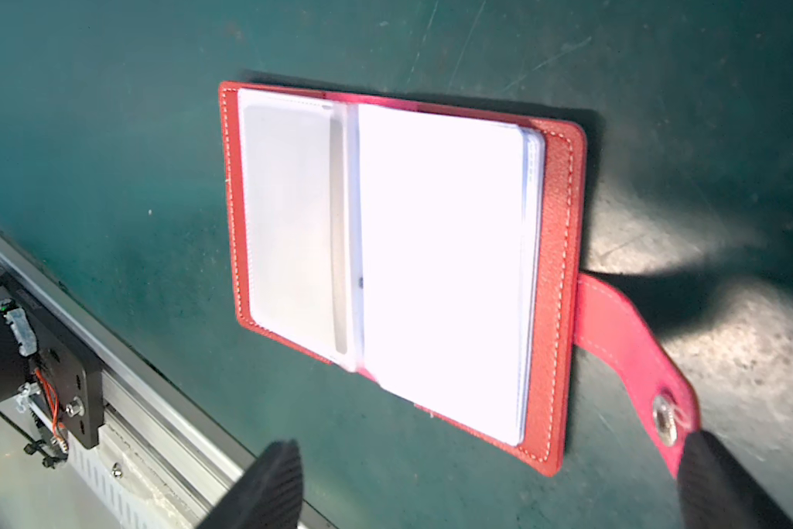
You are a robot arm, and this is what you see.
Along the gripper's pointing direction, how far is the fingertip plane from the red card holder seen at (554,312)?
Estimated 6.0 cm.
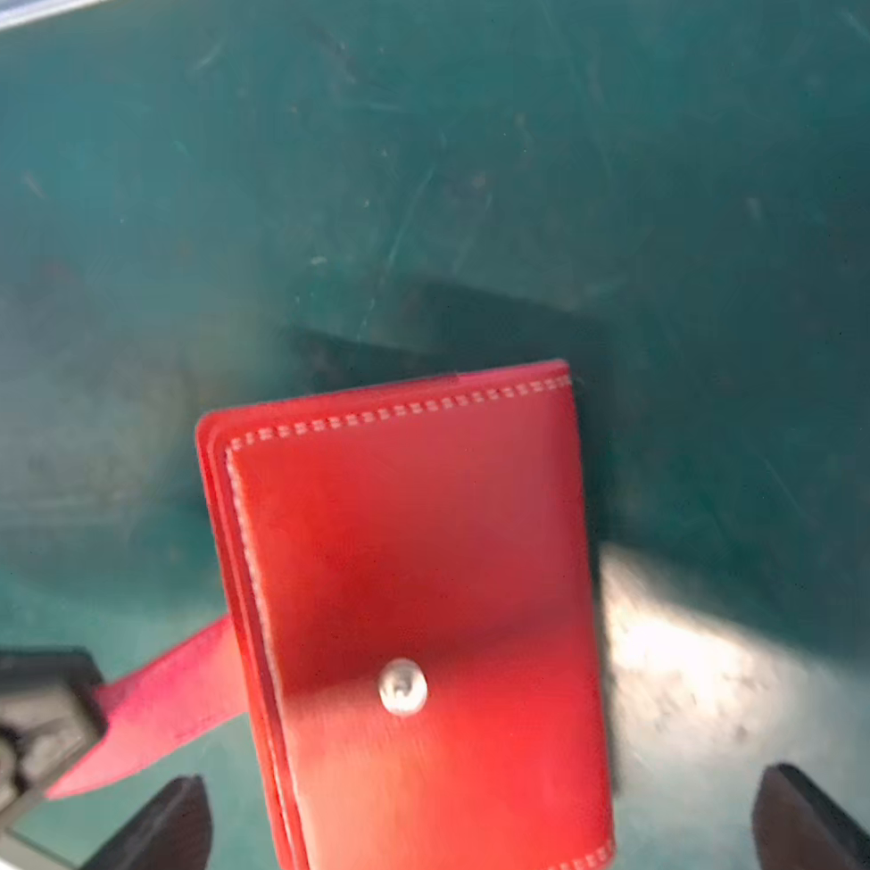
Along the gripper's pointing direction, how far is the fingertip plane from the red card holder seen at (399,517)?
Estimated 3.5 cm.
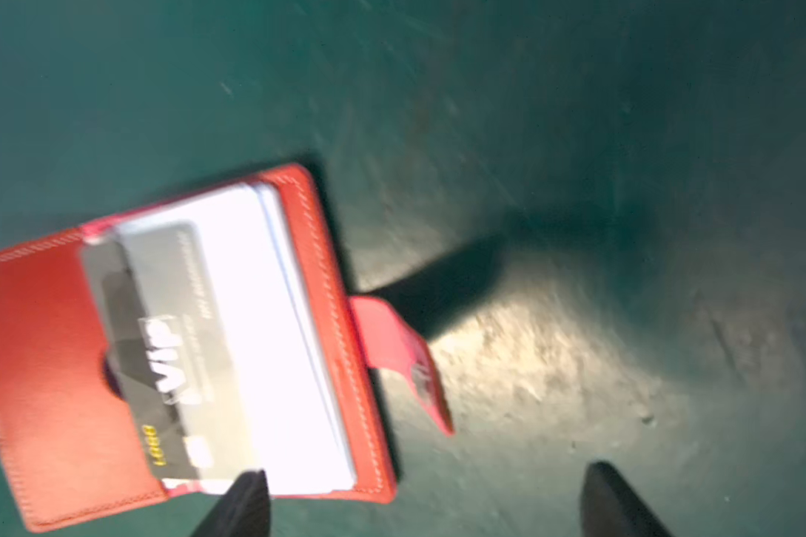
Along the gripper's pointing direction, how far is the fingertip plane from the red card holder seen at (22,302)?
Estimated 10.5 cm.
